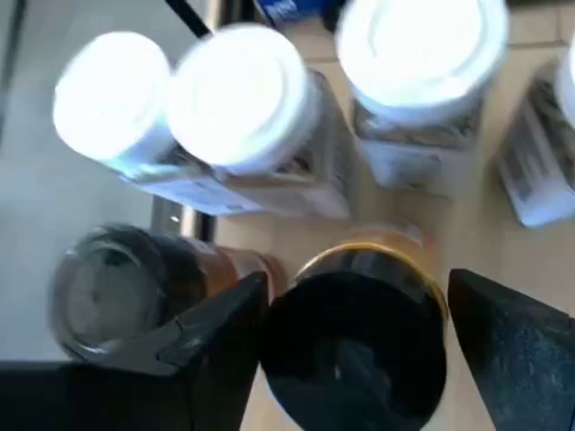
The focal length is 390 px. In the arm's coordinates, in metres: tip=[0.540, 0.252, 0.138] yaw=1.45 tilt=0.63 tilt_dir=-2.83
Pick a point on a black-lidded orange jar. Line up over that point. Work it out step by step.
Black-lidded orange jar: at (353, 341)
Where the gripper would land: (361, 286)
Gap right in the picture: about 0.005 m (as if seen from straight overhead; perspective puts the point's pixel left of the landing spot)
Gap up in the picture: about -0.013 m
Picture right, in the arm's axes = (cos(yaw), sin(yaw)) = (cos(1.45), sin(1.45)) = (0.121, 0.993)
Picture up, in the arm's axes = (-sin(yaw), cos(yaw)) = (-0.993, 0.121)
Move = gap right * picture right + gap up * picture up = 0.005 * (0.121, 0.993) + (-0.013) * (-0.993, 0.121) = (0.014, 0.003) m
New position = tip + move = (0.540, 0.252) + (0.014, 0.003) = (0.554, 0.255) m
Distance to move = sqrt(0.014^2 + 0.003^2) = 0.014 m
Lined up to begin with (within 0.02 m)? 0.014 < 0.02, so yes
